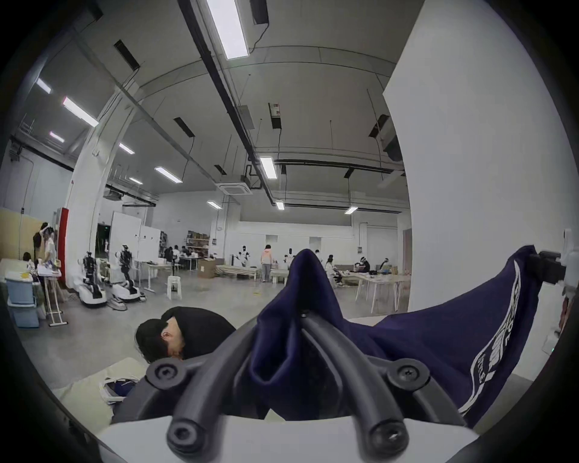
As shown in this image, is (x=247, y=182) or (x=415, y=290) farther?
(x=247, y=182)

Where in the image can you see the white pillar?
(489, 156)

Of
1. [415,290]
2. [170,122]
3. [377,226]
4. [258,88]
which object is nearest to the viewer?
[415,290]

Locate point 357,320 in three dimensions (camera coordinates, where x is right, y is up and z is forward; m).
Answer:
(1.336, -1.751, 2.958)

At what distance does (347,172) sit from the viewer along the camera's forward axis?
308.21 inches

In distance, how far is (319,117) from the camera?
176.42 inches

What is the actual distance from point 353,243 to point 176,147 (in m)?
8.534

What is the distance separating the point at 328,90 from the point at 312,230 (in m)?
6.254

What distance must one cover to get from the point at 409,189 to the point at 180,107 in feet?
19.955

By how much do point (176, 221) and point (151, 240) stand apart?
4807 mm

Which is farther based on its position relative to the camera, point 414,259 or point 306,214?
point 306,214

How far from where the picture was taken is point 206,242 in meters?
8.385

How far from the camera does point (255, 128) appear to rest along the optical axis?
16.667ft

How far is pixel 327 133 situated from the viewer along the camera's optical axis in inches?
206.66

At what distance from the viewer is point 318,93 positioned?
355.8 cm

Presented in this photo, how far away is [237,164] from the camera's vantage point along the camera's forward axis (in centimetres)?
736.6

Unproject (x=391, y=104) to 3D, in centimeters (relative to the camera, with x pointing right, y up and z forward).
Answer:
(103.3, 129.4, 121.6)

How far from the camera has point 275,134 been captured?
5441 mm
